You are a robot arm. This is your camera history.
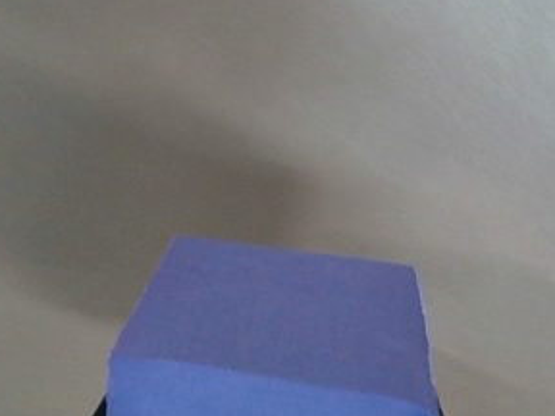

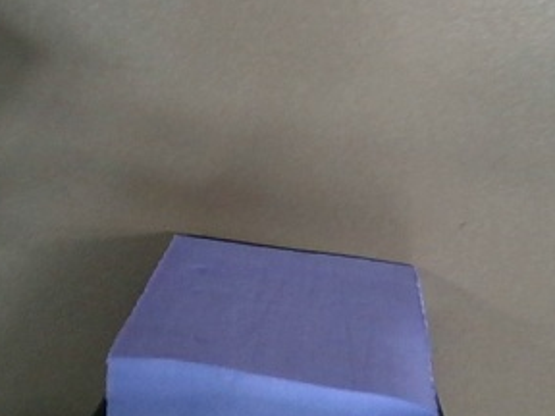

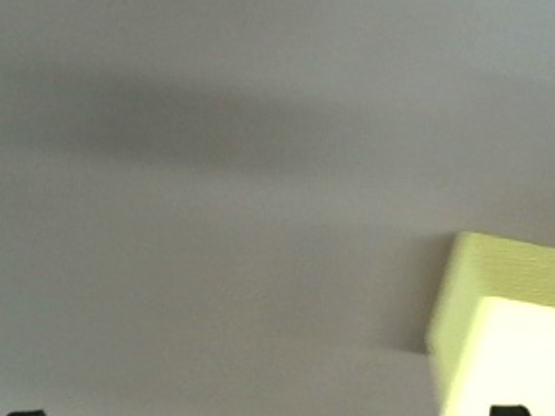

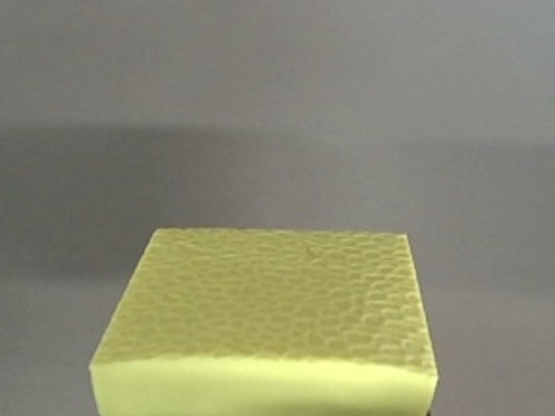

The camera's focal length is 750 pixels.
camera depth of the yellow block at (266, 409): 0.128 m
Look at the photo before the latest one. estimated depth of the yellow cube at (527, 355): 0.307 m
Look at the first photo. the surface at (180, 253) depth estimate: 0.165 m
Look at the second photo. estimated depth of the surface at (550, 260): 0.181 m
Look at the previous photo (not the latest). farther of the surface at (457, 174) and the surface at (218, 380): the surface at (218, 380)
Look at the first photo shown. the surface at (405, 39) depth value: 0.225 m
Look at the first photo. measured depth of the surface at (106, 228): 0.251 m
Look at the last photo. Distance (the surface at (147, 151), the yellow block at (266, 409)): 0.196 m
